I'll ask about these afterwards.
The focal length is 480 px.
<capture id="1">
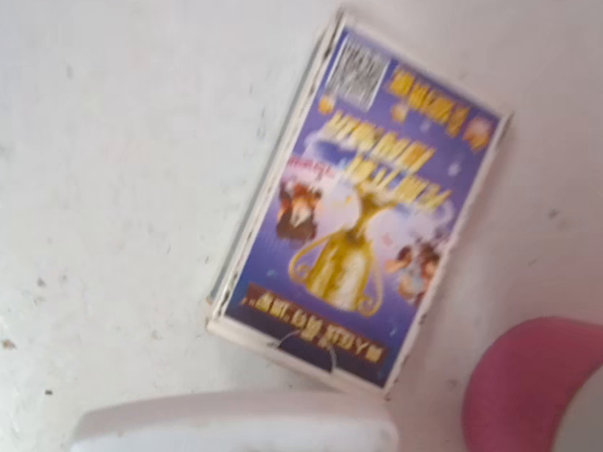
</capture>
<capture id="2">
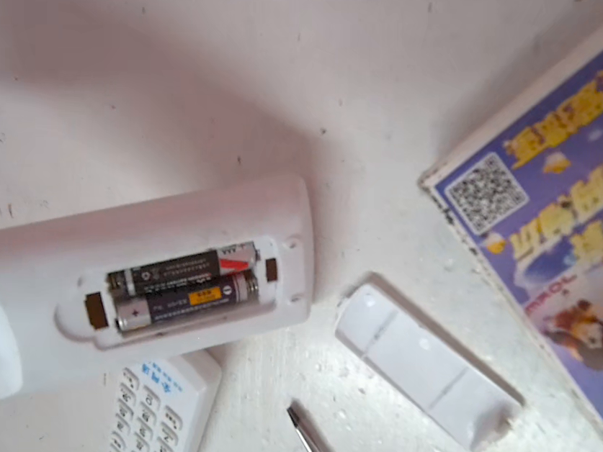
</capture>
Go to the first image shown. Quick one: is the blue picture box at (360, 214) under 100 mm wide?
yep
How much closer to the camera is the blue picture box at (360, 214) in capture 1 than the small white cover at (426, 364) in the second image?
22 mm
